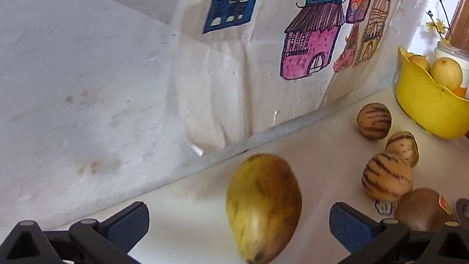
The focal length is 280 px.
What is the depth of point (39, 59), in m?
0.099
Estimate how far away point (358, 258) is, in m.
0.069
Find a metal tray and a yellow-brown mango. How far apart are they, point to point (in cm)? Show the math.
Metal tray: at (466, 209), depth ≈ 26.4 cm
Yellow-brown mango: at (263, 207), depth ≈ 16.3 cm
Gap in the image plane ≈ 27.9 cm
Depth gap = 26.4 - 16.3 = 10.1 cm
Straight-line distance = √(gap in the image plane² + depth gap²) = √(27.9² + 10.1²) = 29.7 cm
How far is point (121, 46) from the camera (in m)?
0.126
